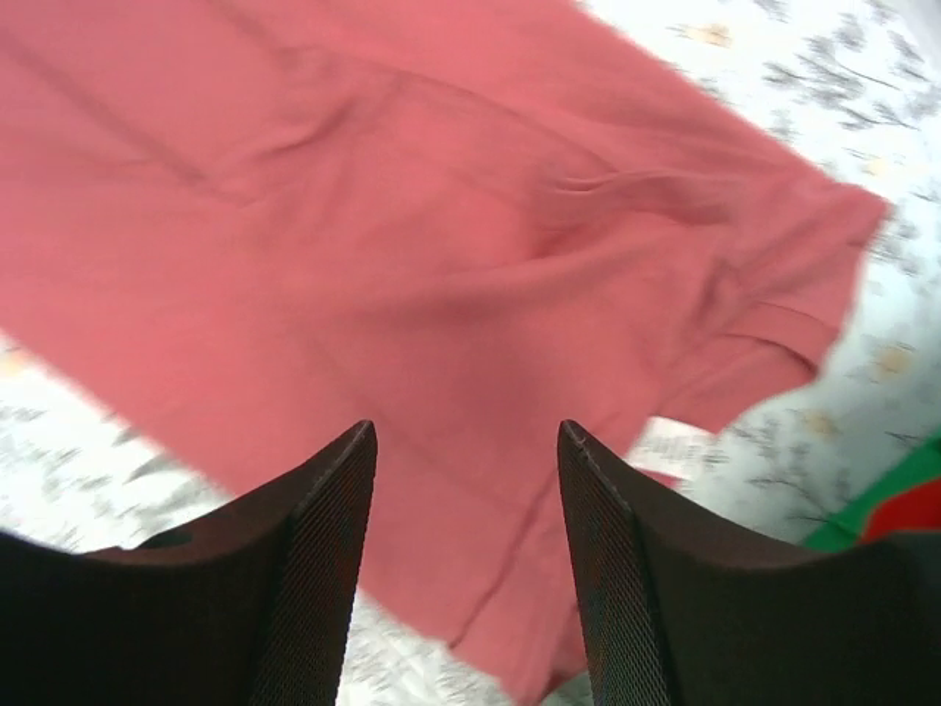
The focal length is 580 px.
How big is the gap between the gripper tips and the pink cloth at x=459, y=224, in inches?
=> About 5.5 inches straight-line.
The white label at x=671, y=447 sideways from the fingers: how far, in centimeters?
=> 9.5 centimeters right, roughly.
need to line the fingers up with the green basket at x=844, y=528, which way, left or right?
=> Right for the green basket at x=844, y=528.
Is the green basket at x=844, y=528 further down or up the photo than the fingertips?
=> The green basket at x=844, y=528 is further down in the photo.
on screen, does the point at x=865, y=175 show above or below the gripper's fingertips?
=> In the frame, the point at x=865, y=175 is above the gripper's fingertips.
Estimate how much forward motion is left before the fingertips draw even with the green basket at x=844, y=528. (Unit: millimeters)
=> The green basket at x=844, y=528: 26 millimeters.
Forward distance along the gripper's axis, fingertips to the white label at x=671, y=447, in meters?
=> Around 0.061 meters to go.
